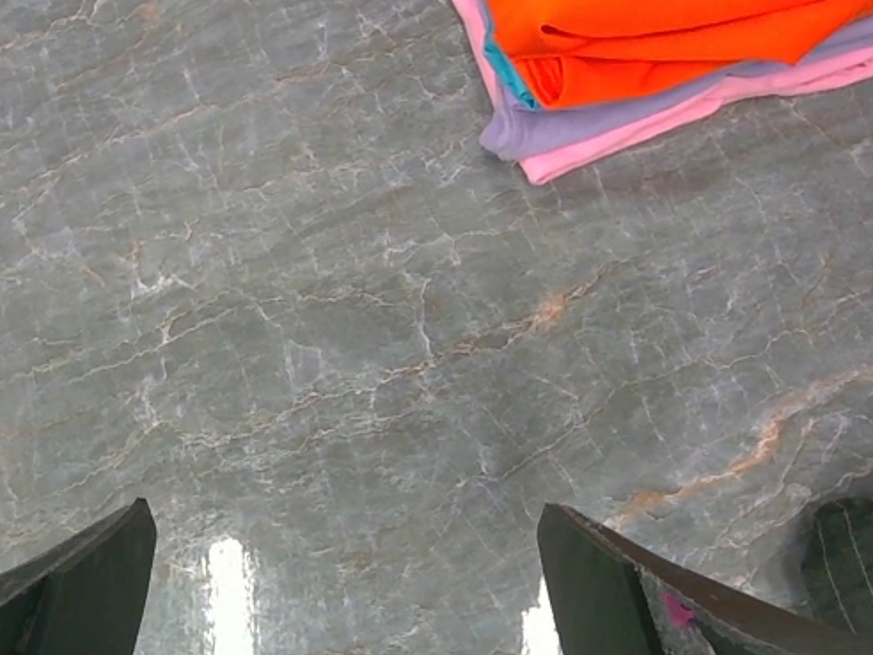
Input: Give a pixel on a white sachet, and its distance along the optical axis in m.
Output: No white sachet in view, so I can't say.
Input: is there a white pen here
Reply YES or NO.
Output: NO
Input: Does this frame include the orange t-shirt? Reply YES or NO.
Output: YES
